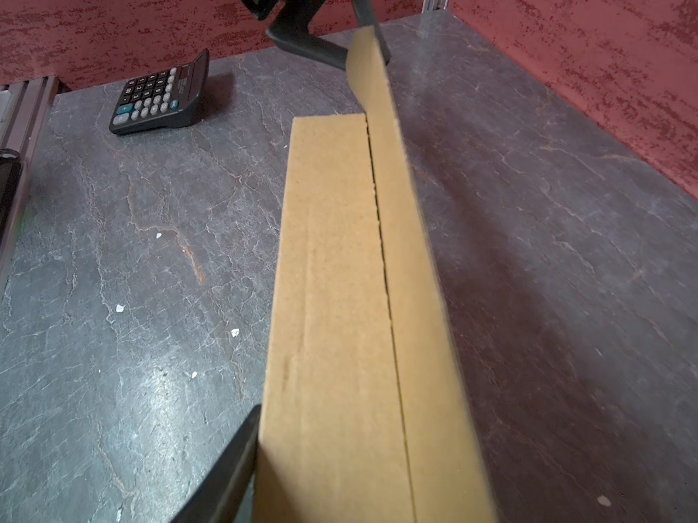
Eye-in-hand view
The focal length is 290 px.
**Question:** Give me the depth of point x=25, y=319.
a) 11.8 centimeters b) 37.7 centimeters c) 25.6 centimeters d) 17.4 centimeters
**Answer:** c

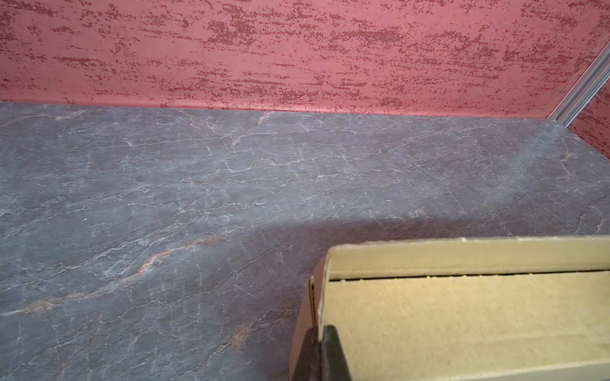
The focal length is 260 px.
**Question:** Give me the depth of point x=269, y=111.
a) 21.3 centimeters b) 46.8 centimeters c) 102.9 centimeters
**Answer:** b

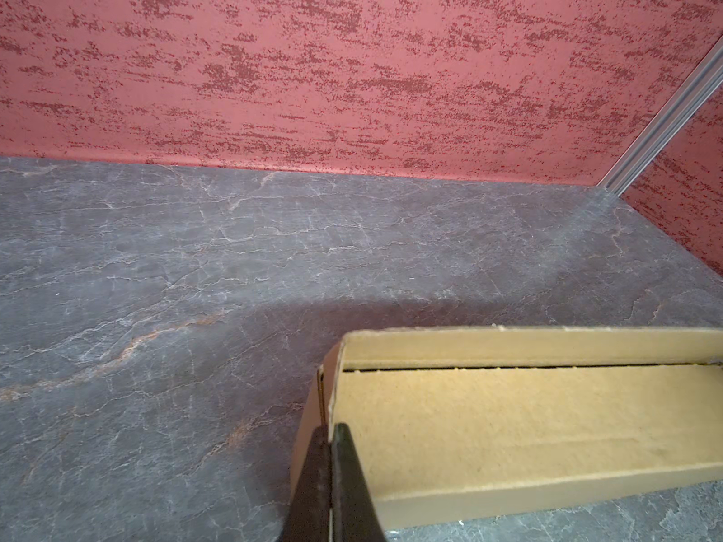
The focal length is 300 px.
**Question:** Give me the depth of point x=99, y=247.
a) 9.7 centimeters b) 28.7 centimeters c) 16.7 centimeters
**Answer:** b

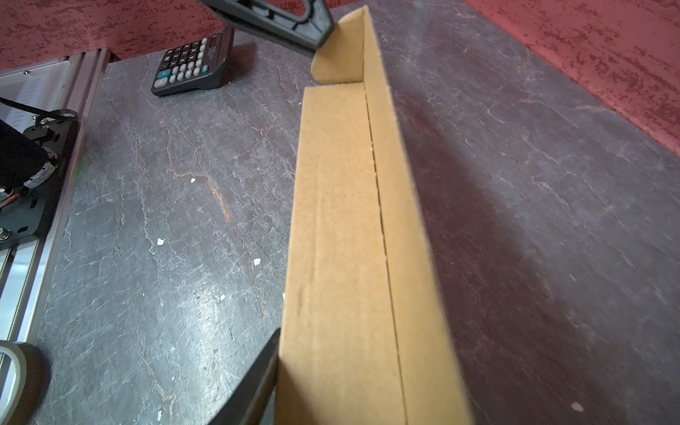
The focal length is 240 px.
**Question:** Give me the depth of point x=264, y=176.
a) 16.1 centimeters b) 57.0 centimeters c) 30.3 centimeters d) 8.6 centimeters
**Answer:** c

